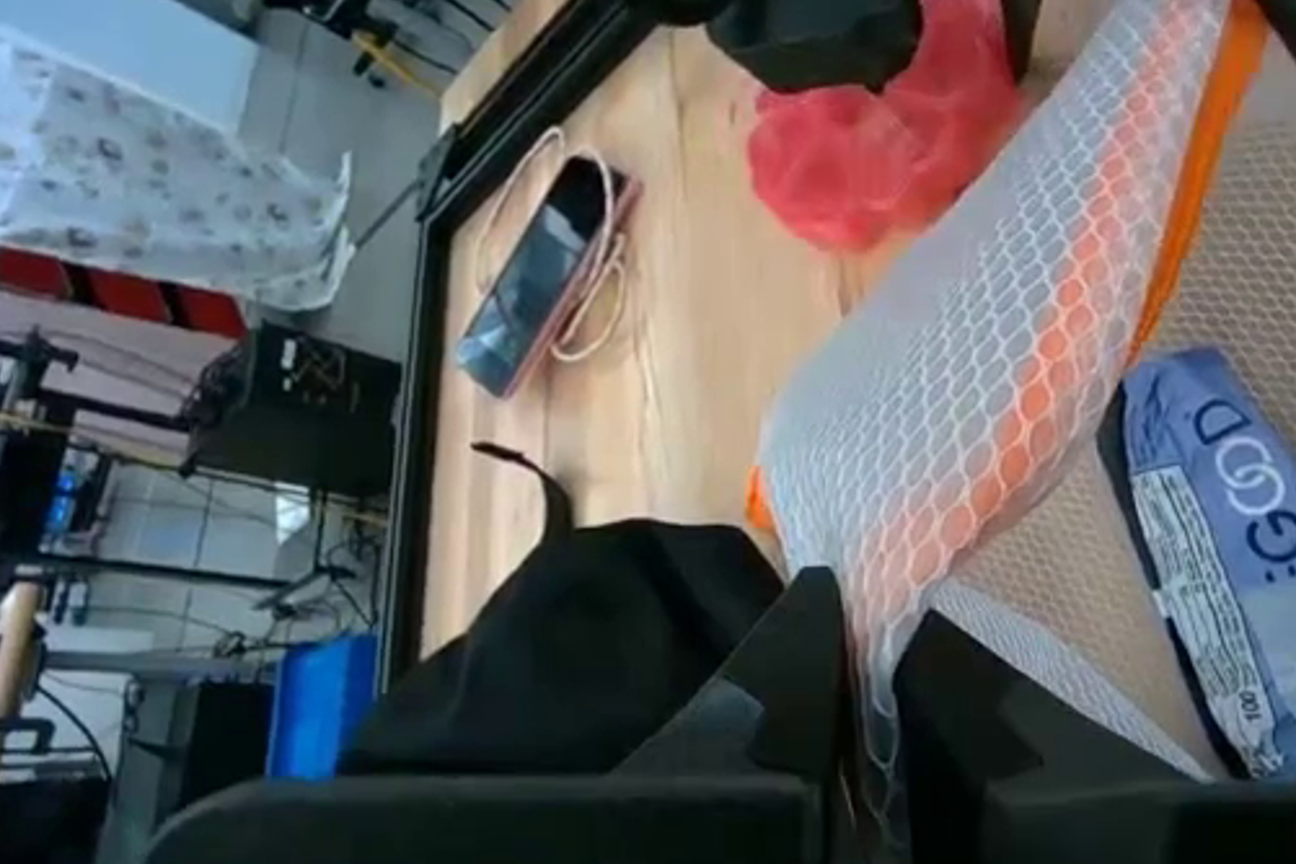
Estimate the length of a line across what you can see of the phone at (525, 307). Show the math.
Real size ≈ 13.9 cm
Opposite edges: (479, 385), (601, 184)
Size in pixels = √((601 - 479)² + (385 - 184)²) = 235 px
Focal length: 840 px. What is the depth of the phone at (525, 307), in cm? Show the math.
Depth = focal length · real size / size in pixels = 840 · 13.9 / 235 = 49.7 cm
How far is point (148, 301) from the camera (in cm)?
333.0
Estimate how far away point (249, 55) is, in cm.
362.5
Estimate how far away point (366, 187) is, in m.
3.741
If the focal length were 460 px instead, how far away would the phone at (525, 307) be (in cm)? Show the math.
Depth = focal length · real size / size in pixels = 460 · 13.9 / 235 = 27.2 cm
